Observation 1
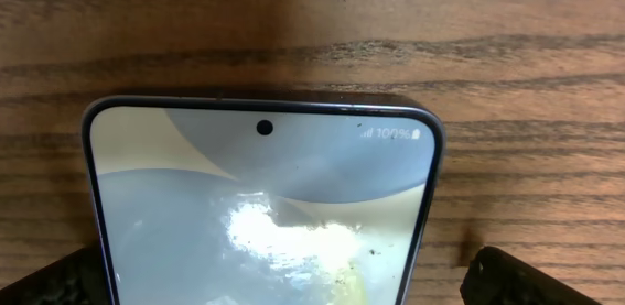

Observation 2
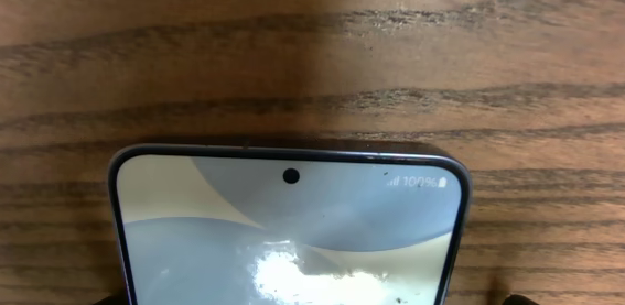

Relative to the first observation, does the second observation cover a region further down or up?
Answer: up
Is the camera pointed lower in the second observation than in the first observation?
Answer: no
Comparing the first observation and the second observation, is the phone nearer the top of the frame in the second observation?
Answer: no
